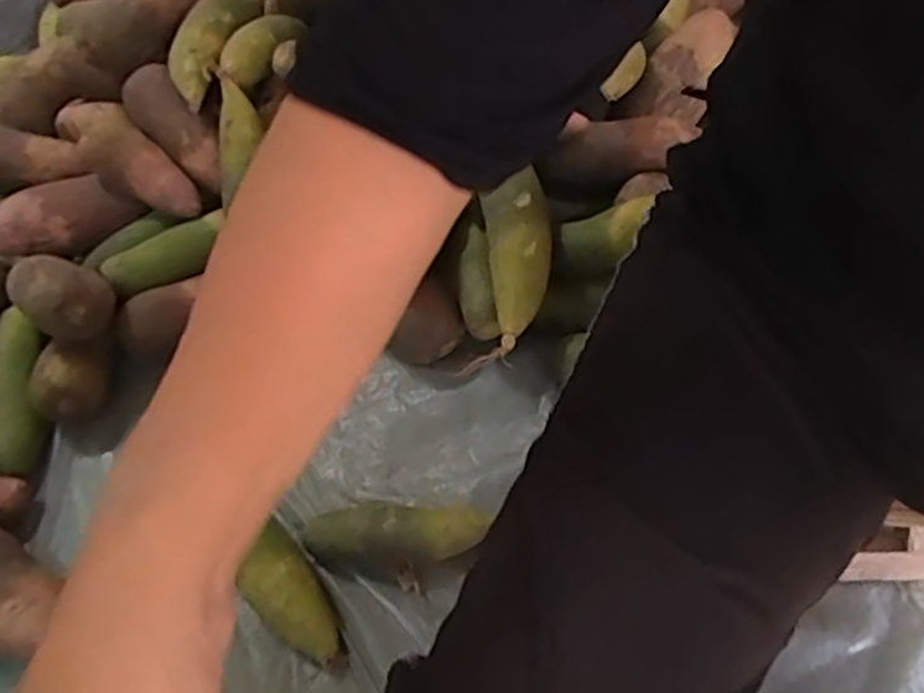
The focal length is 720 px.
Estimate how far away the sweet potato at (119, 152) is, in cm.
79.0
